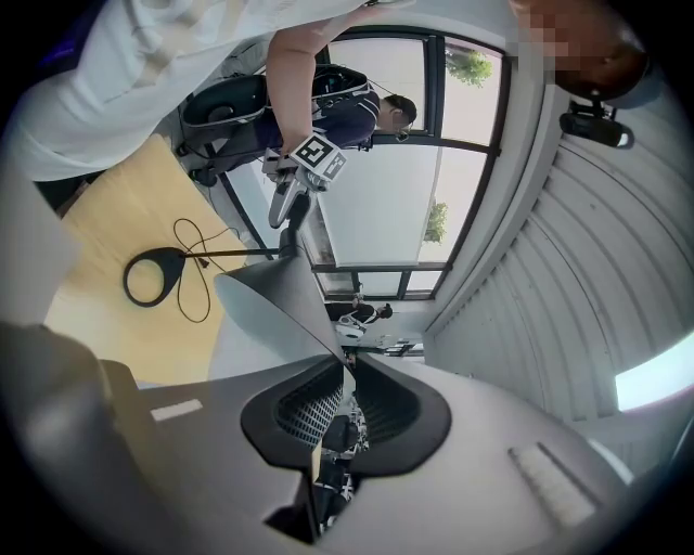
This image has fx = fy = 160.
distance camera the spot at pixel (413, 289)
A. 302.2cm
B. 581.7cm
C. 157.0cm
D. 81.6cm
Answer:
A
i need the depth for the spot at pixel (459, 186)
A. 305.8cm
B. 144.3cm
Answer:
B
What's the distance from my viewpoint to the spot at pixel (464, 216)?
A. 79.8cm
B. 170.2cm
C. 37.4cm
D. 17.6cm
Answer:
B
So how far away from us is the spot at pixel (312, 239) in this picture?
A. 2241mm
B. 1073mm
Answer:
A
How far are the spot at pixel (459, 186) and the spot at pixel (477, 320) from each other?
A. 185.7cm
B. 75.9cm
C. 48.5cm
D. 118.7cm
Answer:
A
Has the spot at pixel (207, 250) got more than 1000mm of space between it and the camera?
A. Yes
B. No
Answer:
B
